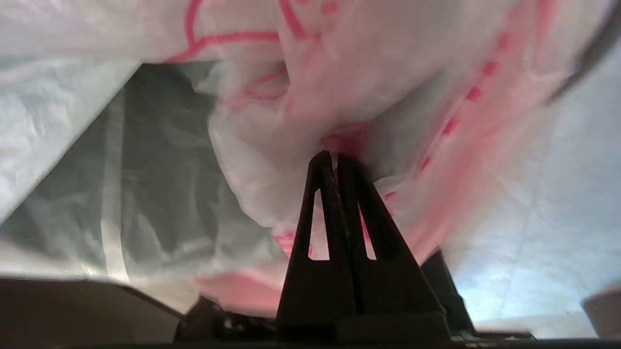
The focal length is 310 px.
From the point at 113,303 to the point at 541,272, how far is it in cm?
110.4

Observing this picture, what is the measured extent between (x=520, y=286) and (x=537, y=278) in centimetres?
5.7

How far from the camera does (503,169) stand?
0.503m

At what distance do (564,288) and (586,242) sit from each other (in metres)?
0.246

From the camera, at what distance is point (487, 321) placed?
1027 millimetres

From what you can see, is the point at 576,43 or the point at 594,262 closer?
the point at 576,43

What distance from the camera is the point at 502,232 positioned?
0.633 m

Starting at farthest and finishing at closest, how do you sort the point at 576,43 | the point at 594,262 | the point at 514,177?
the point at 594,262, the point at 514,177, the point at 576,43

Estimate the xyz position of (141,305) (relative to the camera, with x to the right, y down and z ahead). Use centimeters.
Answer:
(-49.7, 38.0, 90.1)

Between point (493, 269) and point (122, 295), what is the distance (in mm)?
973

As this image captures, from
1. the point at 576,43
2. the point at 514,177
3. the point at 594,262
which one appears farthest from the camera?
the point at 594,262

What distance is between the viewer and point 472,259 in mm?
715

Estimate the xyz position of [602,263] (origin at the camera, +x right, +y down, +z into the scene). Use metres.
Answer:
(0.667, 0.205, 0.715)

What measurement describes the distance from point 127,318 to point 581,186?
1.106 m

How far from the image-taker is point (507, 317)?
3.279ft

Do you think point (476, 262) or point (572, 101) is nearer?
point (572, 101)

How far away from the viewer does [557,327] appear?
1.035 metres

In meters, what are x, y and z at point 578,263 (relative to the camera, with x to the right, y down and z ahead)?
(0.616, 0.207, 0.719)

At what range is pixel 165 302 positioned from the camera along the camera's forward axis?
36.83 inches

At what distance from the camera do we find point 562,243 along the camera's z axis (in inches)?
25.91

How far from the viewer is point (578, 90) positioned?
39.6 cm

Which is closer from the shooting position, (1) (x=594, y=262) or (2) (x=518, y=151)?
(2) (x=518, y=151)

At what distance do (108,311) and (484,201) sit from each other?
3.122 feet
